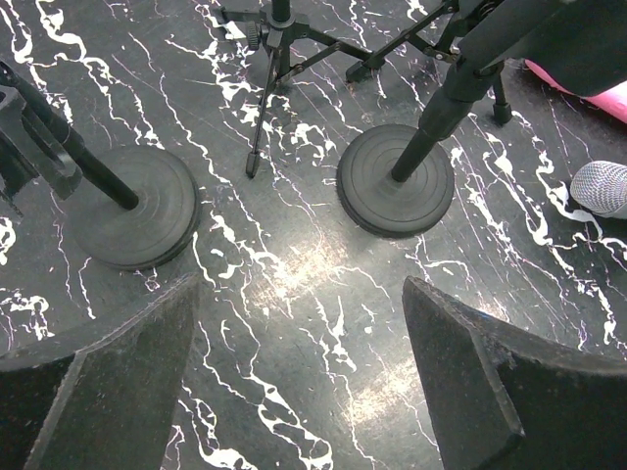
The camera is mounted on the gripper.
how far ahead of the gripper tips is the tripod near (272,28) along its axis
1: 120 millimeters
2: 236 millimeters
2
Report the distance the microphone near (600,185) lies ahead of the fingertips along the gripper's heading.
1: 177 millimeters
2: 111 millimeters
1
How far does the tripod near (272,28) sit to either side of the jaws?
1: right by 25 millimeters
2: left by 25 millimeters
2
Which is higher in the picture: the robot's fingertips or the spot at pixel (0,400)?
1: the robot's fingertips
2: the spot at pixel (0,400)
1
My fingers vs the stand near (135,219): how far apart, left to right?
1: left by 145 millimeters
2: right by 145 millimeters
1
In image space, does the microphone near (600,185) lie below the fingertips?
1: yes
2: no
2
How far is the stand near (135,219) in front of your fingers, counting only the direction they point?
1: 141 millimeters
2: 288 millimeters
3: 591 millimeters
1
